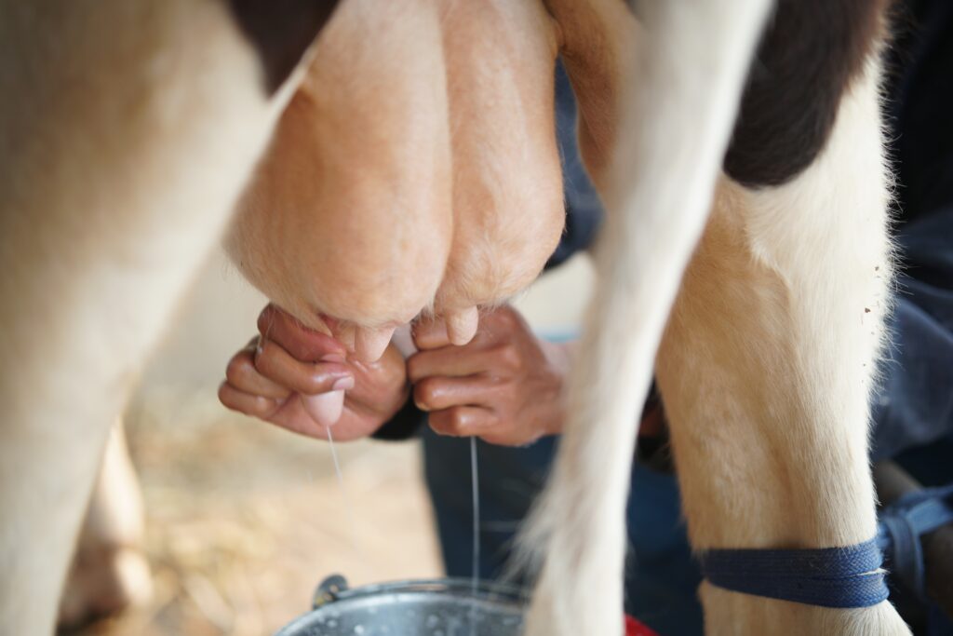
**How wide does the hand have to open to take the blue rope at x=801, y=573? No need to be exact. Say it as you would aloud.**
Four centimetres.

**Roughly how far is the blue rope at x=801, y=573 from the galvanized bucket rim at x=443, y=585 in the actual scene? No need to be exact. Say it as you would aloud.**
Thirty centimetres.

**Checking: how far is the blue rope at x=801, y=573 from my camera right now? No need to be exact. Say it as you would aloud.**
One hundred seven centimetres.

